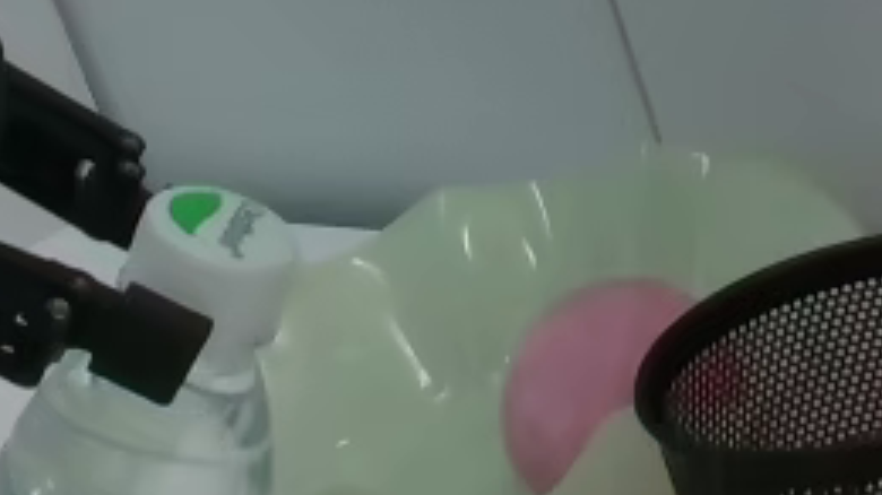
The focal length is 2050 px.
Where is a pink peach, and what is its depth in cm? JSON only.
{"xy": [591, 367], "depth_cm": 53.5}
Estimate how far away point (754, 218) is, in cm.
60.0
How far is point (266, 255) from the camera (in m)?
0.400
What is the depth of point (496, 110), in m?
0.776
